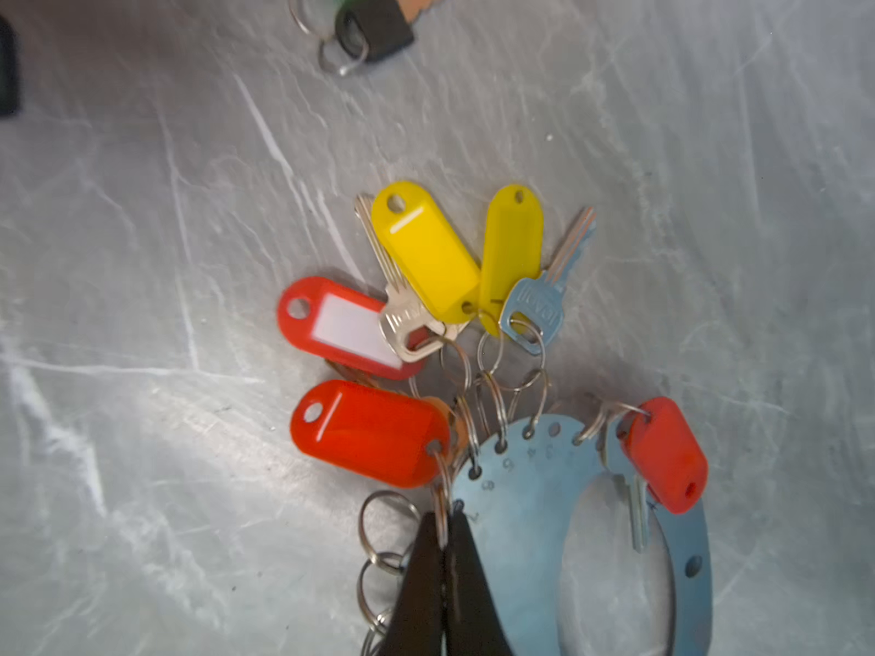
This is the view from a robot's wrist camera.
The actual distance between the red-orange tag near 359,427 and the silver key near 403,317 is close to 4 cm.
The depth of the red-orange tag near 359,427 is 10 cm.
